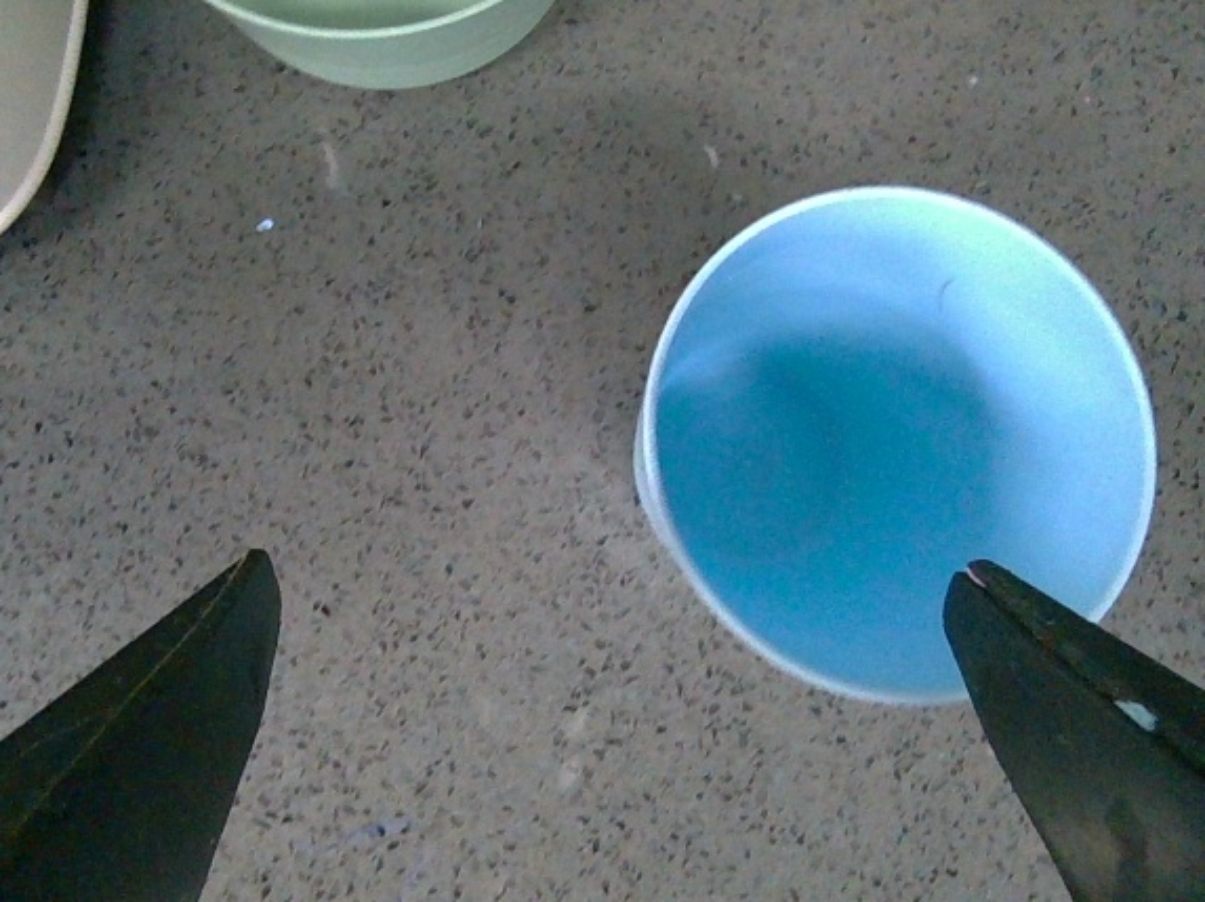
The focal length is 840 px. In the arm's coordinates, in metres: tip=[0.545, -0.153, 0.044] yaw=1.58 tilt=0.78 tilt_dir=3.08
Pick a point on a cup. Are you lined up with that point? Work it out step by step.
Cup: pixel (791, 459)
Where the gripper would land if lowered straight down: (531, 606)
Error right in the image ≈ 0.062 m
Error up in the image ≈ 0.035 m
Image right, in the arm's axes = (cos(yaw), sin(yaw)) = (cos(1.58), sin(1.58)) = (-0.009, 1.000)
Image up, in the arm's axes = (-sin(yaw), cos(yaw)) = (-1.000, -0.009)
Move = error right × image right + error up × image up = 0.062 × (-0.009, 1.000) + 0.035 × (-1.000, -0.009) = (-0.036, 0.062) m
Goal = tip + move = (0.545, -0.153) + (-0.036, 0.062) = (0.509, -0.091) m
Length of the move = √((-0.036)² + 0.062²) = 0.072 m
Lined up (within 0.02 m)? 0.072 ≥ 0.02, so no
